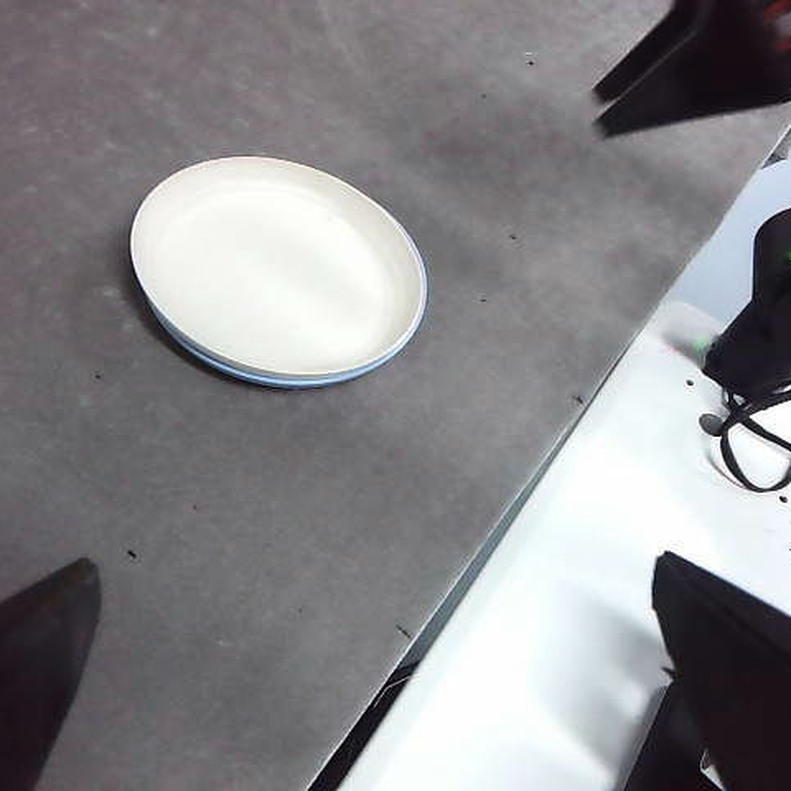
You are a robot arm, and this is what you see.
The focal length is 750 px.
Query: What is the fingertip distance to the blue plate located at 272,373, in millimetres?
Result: 368 millimetres
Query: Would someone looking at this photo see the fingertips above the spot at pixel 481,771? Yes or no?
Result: yes
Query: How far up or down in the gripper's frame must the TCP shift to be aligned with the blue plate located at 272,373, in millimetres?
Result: down by 84 millimetres
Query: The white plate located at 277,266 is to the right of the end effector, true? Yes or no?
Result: no
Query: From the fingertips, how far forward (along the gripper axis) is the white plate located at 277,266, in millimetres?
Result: 442 millimetres
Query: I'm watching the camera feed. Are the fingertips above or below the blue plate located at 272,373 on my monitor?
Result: below
